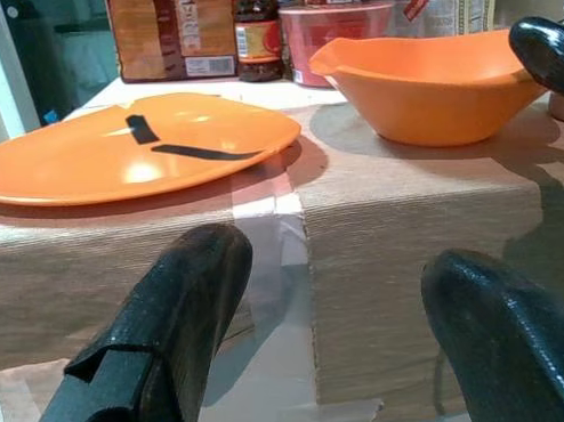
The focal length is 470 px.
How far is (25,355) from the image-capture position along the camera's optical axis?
275 millimetres

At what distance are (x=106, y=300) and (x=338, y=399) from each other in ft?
0.591

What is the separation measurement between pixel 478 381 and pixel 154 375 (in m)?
0.056

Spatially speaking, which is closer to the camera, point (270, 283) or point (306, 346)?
point (270, 283)

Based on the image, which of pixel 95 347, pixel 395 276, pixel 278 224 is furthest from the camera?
pixel 395 276

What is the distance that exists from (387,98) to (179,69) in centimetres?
40.7

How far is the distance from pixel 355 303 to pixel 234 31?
437 millimetres

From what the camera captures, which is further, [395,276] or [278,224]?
[395,276]

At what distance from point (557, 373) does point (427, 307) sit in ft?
0.137

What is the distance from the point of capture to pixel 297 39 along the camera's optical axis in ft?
1.669

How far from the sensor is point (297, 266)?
0.868 ft

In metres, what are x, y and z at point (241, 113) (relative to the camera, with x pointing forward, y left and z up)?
(0.387, 0.033, 0.080)

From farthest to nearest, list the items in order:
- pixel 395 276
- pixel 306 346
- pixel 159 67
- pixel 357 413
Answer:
pixel 159 67, pixel 357 413, pixel 306 346, pixel 395 276

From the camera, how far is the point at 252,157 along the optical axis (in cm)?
28.7

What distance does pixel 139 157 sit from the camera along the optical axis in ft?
1.097

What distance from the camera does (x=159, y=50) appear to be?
607mm

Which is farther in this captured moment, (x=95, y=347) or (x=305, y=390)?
(x=305, y=390)

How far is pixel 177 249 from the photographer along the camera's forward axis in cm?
8.8

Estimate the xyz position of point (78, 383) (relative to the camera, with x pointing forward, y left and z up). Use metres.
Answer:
(0.062, 0.027, -0.023)

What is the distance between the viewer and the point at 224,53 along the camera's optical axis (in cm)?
60.8

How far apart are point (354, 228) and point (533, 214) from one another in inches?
4.09

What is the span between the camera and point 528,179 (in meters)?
0.261

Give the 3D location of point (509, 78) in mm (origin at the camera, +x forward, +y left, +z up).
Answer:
(251, -124, 72)
